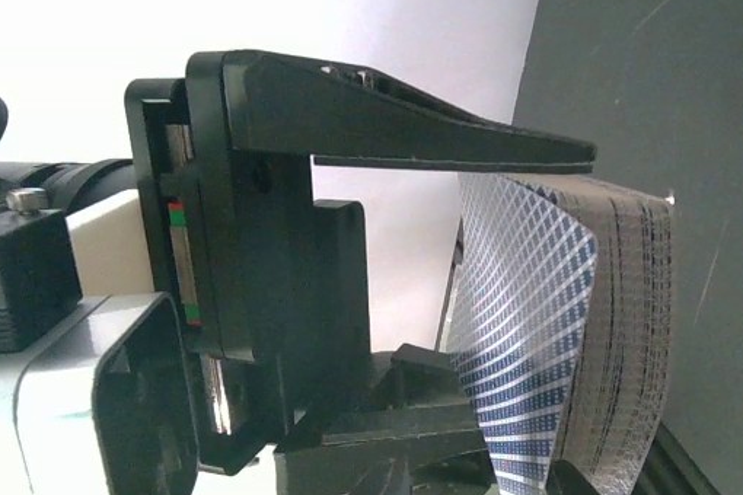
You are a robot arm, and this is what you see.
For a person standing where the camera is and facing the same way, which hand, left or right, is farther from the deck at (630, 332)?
Left
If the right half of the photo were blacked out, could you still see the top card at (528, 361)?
No
